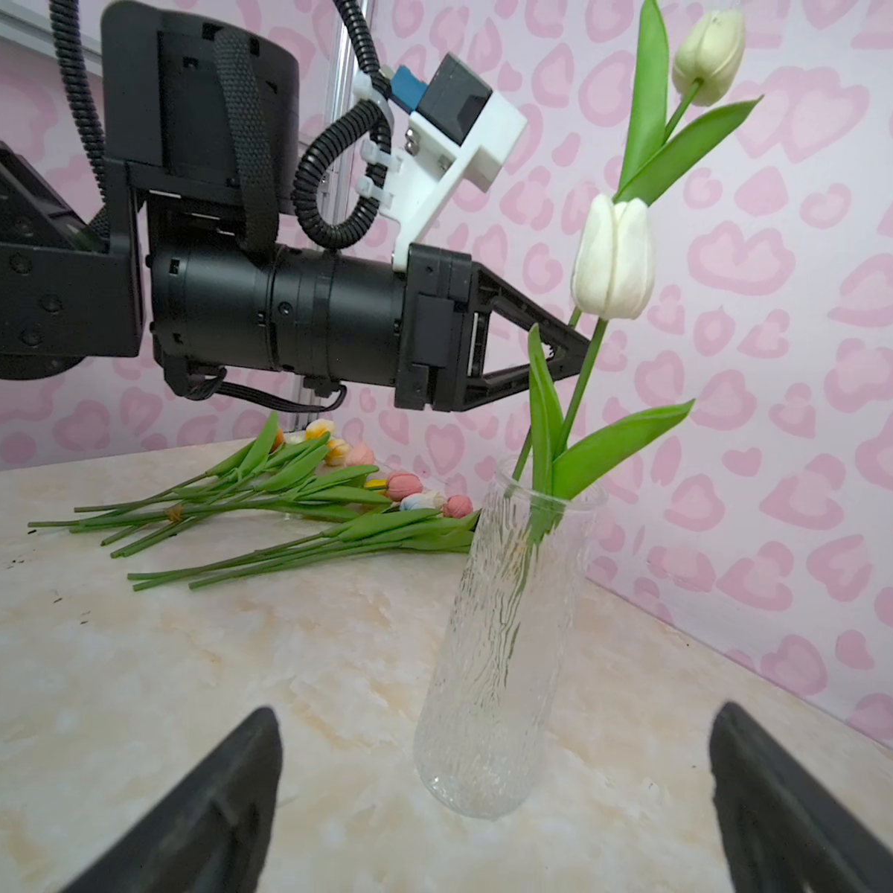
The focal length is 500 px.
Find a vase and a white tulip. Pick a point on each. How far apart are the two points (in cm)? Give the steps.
Vase: at (484, 702), depth ~ 28.9 cm
White tulip: at (613, 271), depth ~ 20.5 cm
Difference in the image plane ~ 21.2 cm
Depth difference = 28.9 - 20.5 = 8.4 cm
Straight-line distance = sqrt(difference in the image plane**2 + depth difference**2) = sqrt(21.2**2 + 8.4**2) = 22.8 cm
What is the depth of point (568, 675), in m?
0.443
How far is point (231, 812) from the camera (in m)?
0.076
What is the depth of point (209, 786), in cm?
7.3
